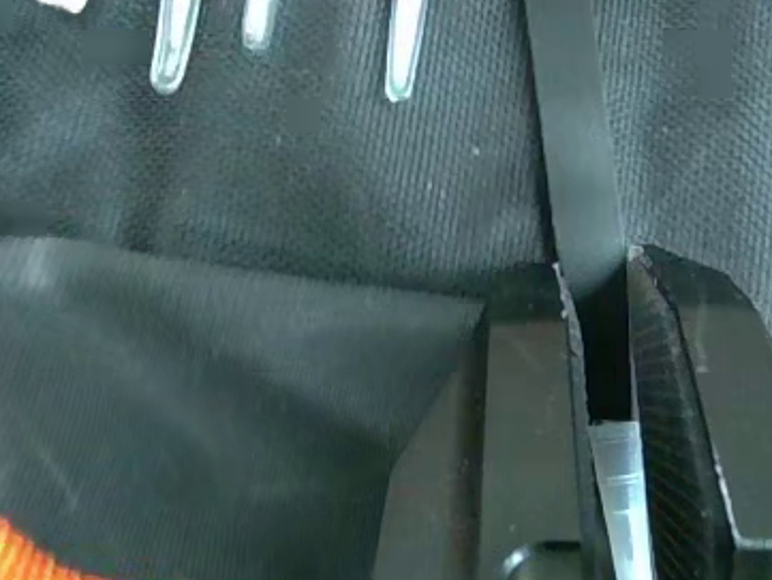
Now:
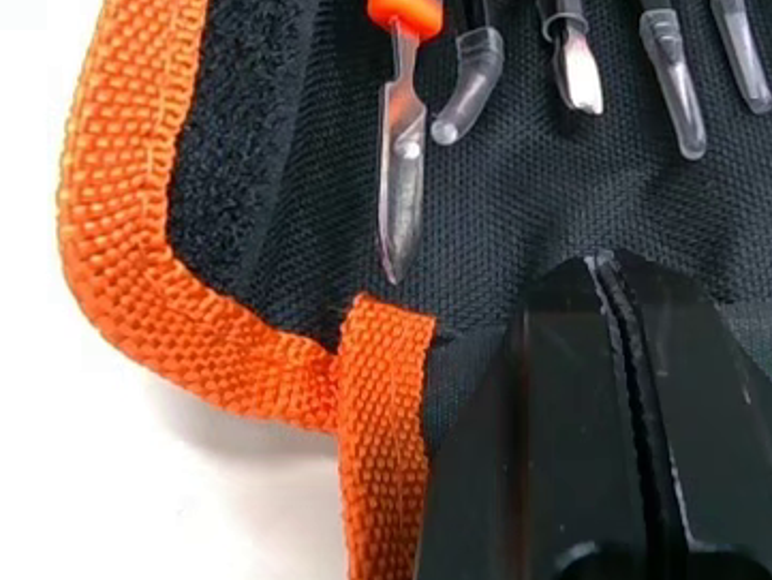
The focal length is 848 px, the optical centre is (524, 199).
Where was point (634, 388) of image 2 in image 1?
on the gripper
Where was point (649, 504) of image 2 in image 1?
on the gripper
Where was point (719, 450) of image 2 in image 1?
on the gripper
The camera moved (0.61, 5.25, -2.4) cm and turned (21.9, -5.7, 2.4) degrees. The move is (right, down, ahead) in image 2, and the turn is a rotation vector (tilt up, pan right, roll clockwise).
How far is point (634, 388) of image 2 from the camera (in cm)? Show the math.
In image 1: it moves with the camera, so can't triangulate
Depth ≈ 7.0 cm
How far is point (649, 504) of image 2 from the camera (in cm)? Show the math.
In image 1: it moves with the camera, so can't triangulate
Depth ≈ 6.0 cm
